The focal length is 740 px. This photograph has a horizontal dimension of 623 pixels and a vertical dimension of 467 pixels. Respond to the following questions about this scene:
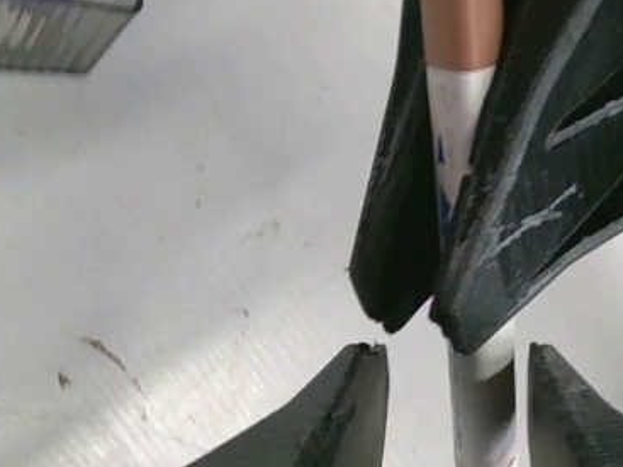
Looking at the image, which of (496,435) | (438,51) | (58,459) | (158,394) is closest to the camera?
(438,51)

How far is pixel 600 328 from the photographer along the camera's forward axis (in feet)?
1.401

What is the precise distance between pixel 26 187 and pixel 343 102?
155mm

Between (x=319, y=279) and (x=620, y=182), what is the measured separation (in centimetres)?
20.6

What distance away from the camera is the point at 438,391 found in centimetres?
34.7

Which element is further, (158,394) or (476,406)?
(158,394)

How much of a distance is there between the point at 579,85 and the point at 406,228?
0.038 metres

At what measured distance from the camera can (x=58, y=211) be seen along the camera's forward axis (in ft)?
0.935

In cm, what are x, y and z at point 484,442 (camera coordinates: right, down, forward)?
(3.3, 4.0, 13.7)

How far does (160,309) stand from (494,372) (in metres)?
0.185

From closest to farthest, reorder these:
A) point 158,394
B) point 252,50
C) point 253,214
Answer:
point 158,394
point 253,214
point 252,50

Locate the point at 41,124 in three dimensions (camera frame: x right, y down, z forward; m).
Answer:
(-0.095, -0.039, 0.292)

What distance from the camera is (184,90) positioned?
328 mm

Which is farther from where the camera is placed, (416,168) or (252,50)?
(252,50)

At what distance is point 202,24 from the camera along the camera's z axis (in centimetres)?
34.4

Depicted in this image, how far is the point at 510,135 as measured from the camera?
11.2cm

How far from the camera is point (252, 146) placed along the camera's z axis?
0.337 metres

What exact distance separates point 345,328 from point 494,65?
0.227 m

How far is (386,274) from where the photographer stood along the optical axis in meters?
0.127

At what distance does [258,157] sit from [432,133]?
0.705 feet

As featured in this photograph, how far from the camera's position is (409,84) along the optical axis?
0.128 metres

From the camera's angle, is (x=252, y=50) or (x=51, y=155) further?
(x=252, y=50)

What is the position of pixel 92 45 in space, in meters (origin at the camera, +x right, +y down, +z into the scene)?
(-0.075, -0.066, 0.285)
